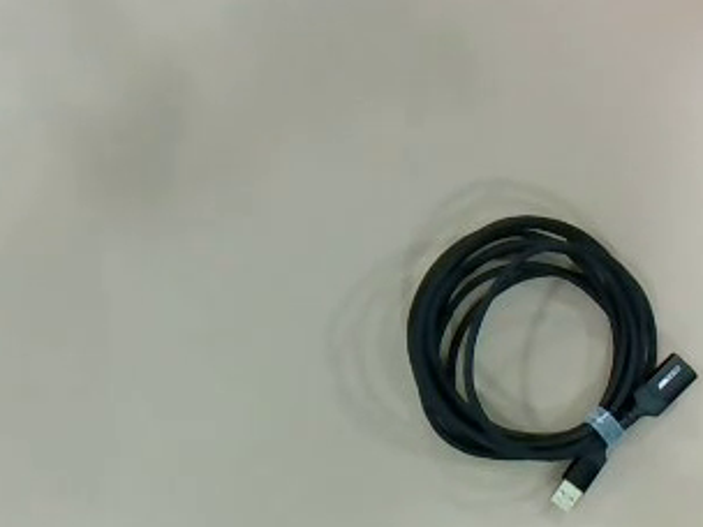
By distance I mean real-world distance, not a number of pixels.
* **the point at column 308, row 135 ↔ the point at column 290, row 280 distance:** 0.08 m.
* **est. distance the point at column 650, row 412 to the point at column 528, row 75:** 0.19 m.
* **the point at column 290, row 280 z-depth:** 0.44 m.
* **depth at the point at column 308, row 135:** 0.45 m.
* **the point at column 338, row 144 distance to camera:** 0.45 m.
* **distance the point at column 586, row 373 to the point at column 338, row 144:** 0.18 m.
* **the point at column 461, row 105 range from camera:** 0.45 m.
